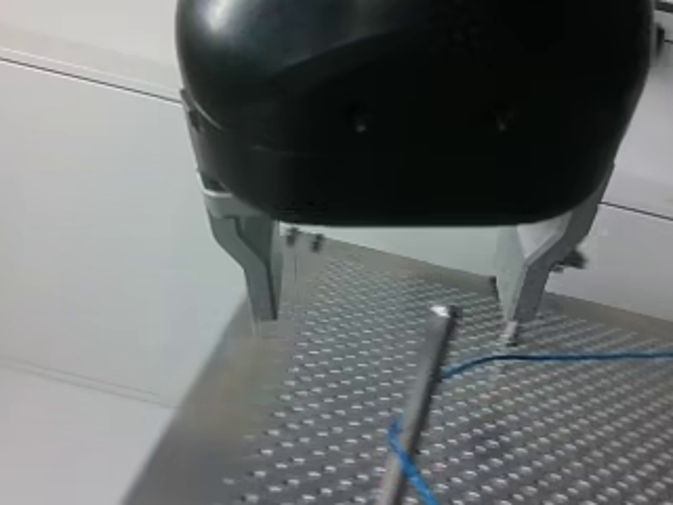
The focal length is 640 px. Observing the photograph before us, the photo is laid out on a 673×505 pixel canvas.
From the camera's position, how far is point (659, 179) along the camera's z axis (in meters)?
1.29

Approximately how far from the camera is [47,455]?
1.24 m

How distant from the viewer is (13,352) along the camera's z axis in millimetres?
1444

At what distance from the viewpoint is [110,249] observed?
1315 mm

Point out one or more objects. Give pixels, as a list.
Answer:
- blue cable (606, 356)

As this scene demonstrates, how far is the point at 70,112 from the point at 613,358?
103.9cm

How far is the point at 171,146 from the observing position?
121.2 centimetres

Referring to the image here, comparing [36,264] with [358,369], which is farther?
[36,264]

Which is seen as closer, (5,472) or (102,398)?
(5,472)

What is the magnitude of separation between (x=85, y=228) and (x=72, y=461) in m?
0.46

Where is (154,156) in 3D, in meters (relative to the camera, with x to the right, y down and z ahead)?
(-0.345, -0.181, 1.226)

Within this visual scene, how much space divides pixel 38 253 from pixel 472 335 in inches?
41.44

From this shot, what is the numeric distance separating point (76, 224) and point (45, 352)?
333mm

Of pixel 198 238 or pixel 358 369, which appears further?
pixel 198 238

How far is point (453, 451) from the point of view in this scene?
0.43 m

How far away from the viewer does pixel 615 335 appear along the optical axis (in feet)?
2.23

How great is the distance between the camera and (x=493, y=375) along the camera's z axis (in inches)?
21.40

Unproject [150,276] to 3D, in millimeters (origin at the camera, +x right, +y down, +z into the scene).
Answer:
(-385, 50, 1327)
